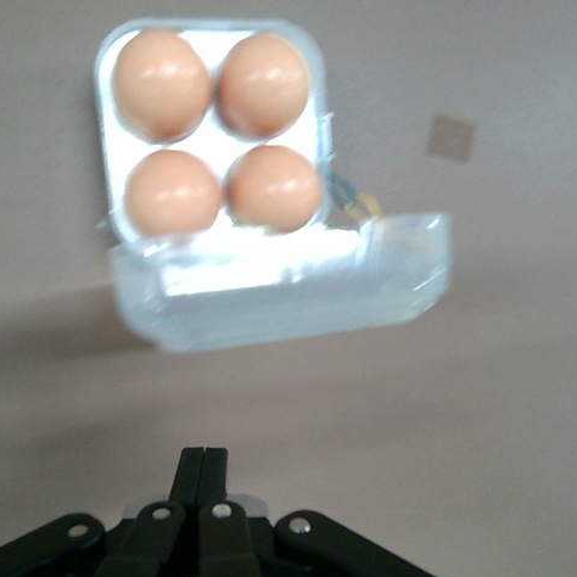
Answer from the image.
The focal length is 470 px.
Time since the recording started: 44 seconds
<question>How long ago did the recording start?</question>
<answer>44 seconds</answer>
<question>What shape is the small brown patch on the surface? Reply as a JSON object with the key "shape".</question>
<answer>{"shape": "square"}</answer>
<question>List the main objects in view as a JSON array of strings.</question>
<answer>["eggs", "clear plastic container", "black gripper"]</answer>
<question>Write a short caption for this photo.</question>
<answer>Four brown eggs in an open clear carton</answer>
<question>Measure the eggs near 163,83 to the lid near 279,286, straight line. I need it in centimeters. Use a full sentence.</question>
<answer>The distance of the eggs near 163,83 from the lid near 279,286 is about 9.4 centimetres.</answer>
<question>Find the depth of the lid near 279,286. I need it in centimeters. Use a full sentence.</question>
<answer>As far as I can tell, the lid near 279,286 is 19.7 centimetres from the camera.</answer>
<question>How wide is the eggs near 163,83 from the gripper's point of view in centimeters? Use a full sentence.</question>
<answer>Measured across, the eggs near 163,83 comes to 4.0 centimetres.</answer>
